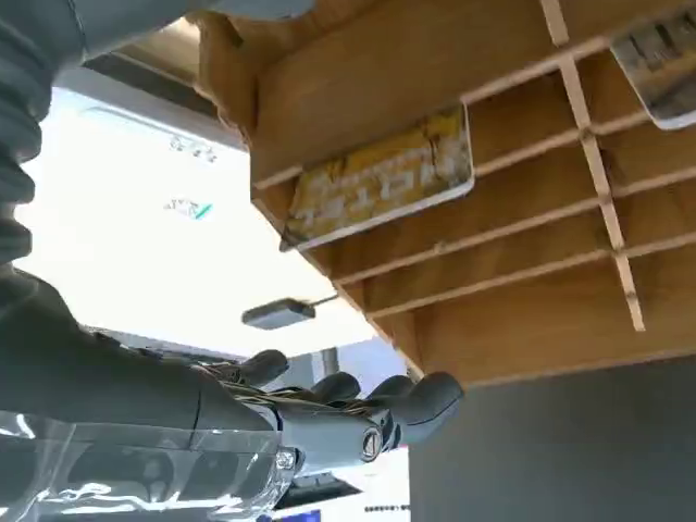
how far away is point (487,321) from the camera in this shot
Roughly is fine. Approximately 24 centimetres.
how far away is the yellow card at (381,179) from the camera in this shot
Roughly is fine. Approximately 13 centimetres.
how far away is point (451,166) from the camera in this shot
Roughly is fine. Approximately 11 centimetres.
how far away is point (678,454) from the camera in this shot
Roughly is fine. Approximately 24 centimetres.
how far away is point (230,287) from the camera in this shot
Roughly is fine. Approximately 44 centimetres.
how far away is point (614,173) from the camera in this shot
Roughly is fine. Approximately 15 centimetres.
